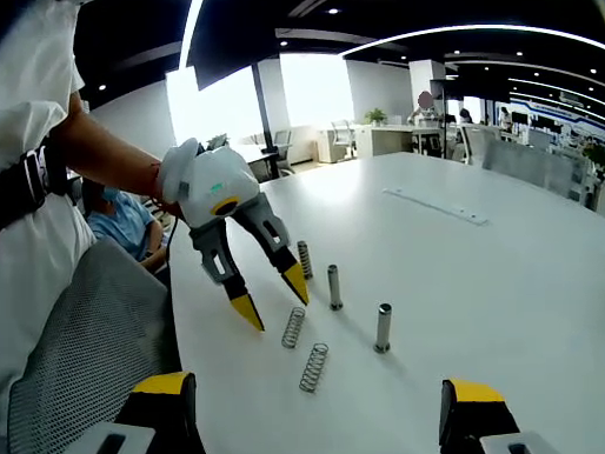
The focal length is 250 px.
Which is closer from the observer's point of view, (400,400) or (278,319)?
(400,400)

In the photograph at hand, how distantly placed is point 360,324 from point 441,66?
21.517ft

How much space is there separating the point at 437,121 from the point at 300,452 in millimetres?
4675

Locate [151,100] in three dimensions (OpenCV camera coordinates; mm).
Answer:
(-2625, -2323, 3390)

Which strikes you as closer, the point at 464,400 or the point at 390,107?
the point at 464,400

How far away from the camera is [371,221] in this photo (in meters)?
0.498

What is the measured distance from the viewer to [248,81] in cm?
396.5

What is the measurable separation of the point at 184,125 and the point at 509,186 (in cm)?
450.4

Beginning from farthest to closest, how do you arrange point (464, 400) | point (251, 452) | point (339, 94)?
point (339, 94)
point (251, 452)
point (464, 400)

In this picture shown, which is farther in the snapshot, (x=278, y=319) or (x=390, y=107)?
(x=390, y=107)

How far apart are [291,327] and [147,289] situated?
24.6 centimetres

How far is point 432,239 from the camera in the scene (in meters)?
0.402

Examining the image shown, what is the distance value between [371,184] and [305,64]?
4.896 metres

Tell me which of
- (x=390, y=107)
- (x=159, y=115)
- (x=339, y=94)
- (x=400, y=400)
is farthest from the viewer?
(x=390, y=107)

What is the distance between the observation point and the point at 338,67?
4635mm

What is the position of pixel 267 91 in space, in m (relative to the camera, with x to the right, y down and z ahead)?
(-0.676, -2.653, 4.294)

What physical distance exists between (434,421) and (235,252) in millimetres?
418

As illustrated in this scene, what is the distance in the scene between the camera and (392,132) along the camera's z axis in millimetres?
3883

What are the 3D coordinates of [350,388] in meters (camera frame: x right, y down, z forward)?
(0.043, 0.145, 0.188)

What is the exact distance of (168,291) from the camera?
392mm

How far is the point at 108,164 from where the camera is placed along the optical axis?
0.263 meters

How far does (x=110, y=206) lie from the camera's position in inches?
32.37

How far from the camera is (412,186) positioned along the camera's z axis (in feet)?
2.240
